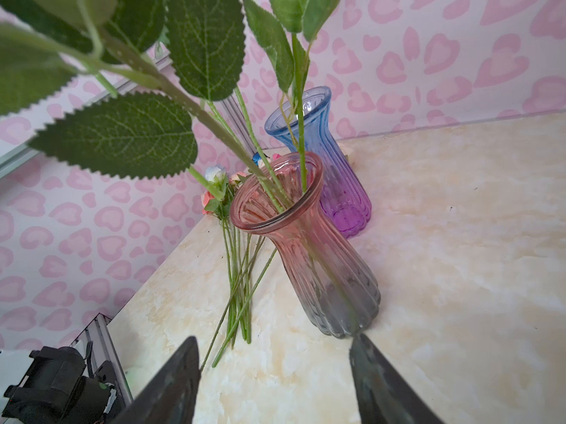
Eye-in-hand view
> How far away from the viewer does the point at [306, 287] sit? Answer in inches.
10.5
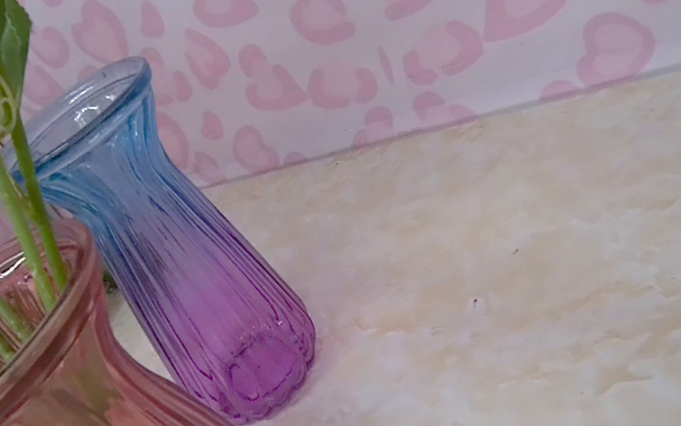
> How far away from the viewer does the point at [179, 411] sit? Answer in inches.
9.2
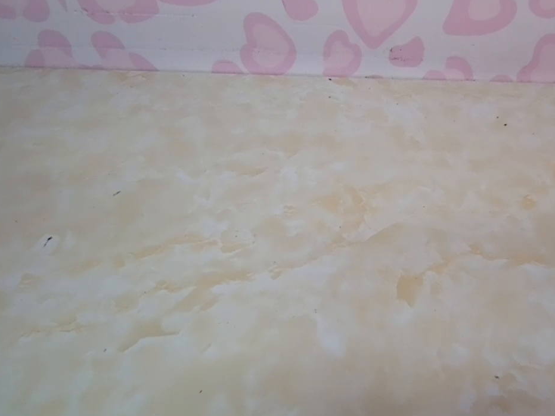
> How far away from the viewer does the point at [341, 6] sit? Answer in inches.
15.8
